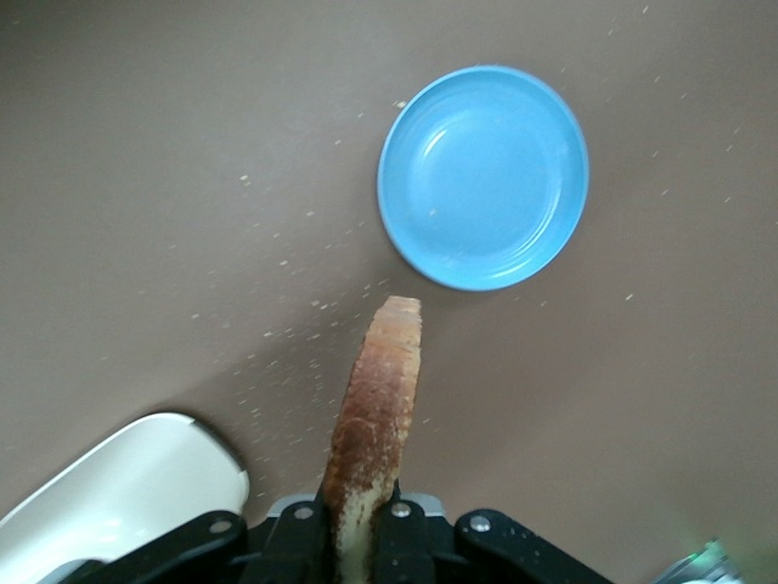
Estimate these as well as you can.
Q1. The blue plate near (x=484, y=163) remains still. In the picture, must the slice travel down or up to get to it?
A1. up

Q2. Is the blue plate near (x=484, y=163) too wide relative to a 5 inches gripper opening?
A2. Yes

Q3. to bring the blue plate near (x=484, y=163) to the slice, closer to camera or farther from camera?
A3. closer

